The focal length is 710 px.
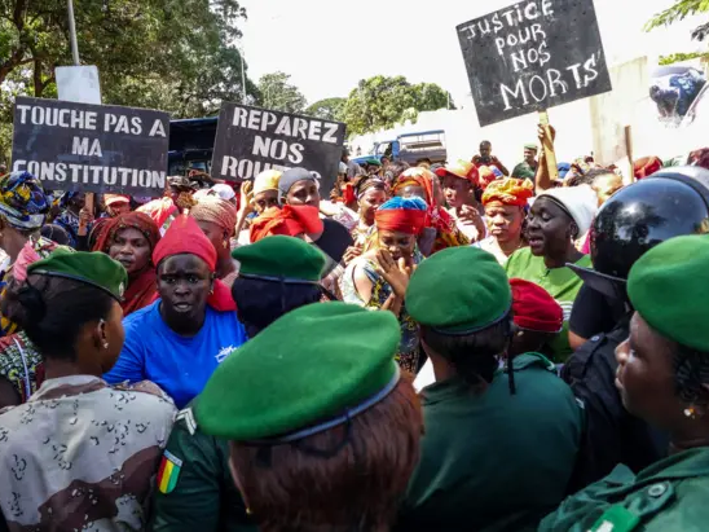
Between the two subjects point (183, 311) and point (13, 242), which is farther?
point (13, 242)

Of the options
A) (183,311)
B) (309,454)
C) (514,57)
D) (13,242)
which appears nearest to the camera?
(309,454)

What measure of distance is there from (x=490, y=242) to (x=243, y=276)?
103 inches

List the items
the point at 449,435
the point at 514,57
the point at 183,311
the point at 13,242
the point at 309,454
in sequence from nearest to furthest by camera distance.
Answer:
the point at 309,454
the point at 449,435
the point at 183,311
the point at 13,242
the point at 514,57

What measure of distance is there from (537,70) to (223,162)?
2641mm

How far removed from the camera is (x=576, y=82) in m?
5.54

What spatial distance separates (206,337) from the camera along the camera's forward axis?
294 cm

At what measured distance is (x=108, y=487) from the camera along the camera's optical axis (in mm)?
1916

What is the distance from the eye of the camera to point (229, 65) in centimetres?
5646

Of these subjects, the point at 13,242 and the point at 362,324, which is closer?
the point at 362,324

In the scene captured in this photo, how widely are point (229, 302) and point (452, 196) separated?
3.35 metres

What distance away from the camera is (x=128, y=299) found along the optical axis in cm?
362

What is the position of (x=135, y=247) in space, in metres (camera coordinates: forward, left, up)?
(3.68, 1.13, 0.09)

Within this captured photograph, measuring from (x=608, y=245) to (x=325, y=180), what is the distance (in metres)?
4.05

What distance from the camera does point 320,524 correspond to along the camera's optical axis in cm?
117

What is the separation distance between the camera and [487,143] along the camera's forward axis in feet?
37.3

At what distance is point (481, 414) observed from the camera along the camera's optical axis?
1861 mm

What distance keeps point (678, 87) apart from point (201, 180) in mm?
8157

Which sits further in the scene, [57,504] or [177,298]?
[177,298]

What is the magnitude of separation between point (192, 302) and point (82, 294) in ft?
2.67

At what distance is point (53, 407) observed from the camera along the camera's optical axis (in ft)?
6.30

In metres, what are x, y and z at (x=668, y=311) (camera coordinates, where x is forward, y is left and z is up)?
(1.29, -0.57, -0.08)

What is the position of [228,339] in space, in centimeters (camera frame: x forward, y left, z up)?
(296, 52, -31)
